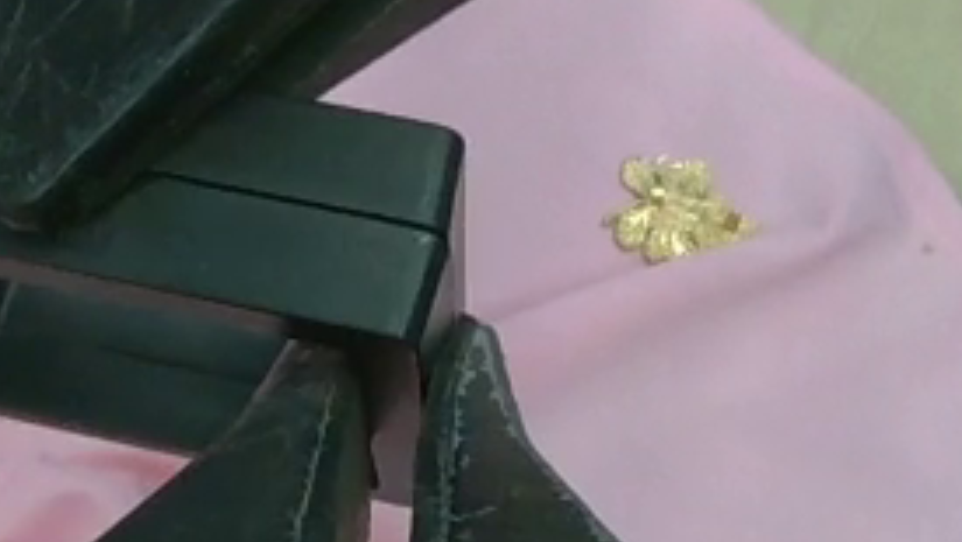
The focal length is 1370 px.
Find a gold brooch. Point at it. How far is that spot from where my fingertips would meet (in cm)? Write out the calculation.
Where the fingertips would meet: pixel (401, 352), depth ~ 14.8 cm
Gold brooch: pixel (676, 218), depth ~ 39.6 cm
Ahead = object depth - fingertip depth = 39.6 - 14.8 = 24.8 cm
Right of the fingertips ~ 6.6 cm
Down from the fingertips ~ 0.2 cm
Distance = sqrt(ahead**2 + right**2 + down**2) = sqrt(24.8**2 + 6.6**2 + 0.2**2) = 25.7 cm
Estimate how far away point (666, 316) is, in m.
0.372
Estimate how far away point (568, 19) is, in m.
0.428
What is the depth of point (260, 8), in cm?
11.6
